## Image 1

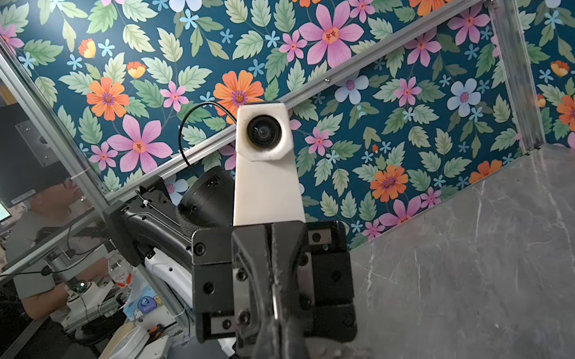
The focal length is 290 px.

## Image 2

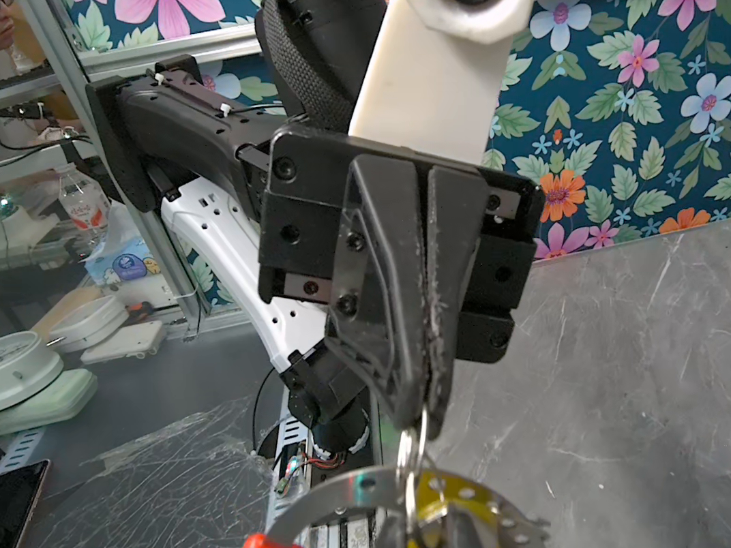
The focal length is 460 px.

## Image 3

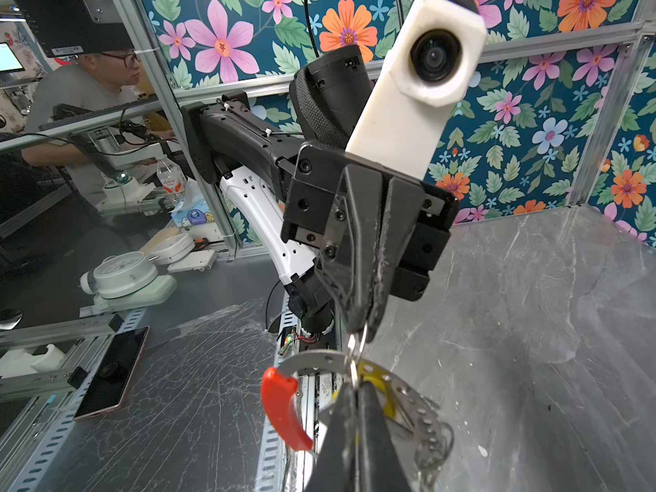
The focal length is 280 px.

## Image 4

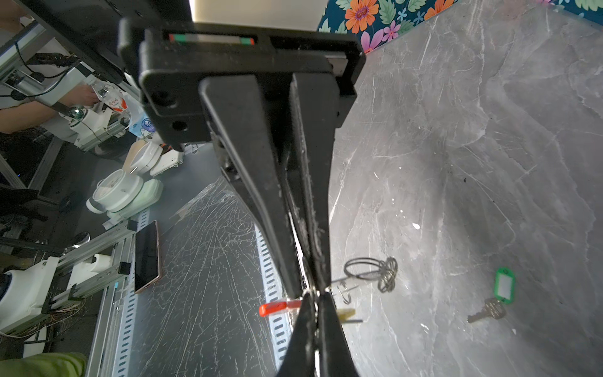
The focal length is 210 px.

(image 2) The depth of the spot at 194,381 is 702 mm.
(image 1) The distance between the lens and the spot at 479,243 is 590 mm.
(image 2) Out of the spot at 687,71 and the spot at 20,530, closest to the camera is the spot at 20,530.
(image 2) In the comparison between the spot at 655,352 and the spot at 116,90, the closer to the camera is the spot at 116,90.
